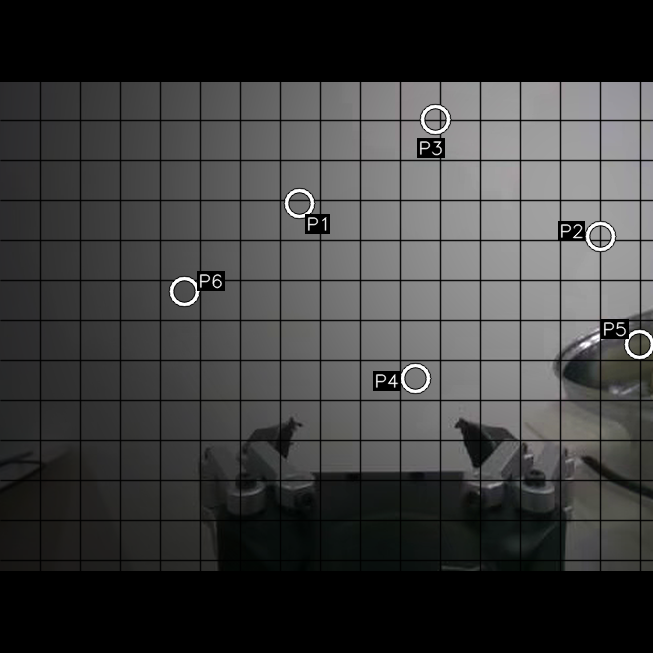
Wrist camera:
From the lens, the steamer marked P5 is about 42 cm away.
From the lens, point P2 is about 61 cm away.
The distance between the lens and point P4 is 65 cm.
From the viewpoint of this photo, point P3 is 60 cm away.
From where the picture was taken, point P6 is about 65 cm away.
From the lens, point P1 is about 62 cm away.
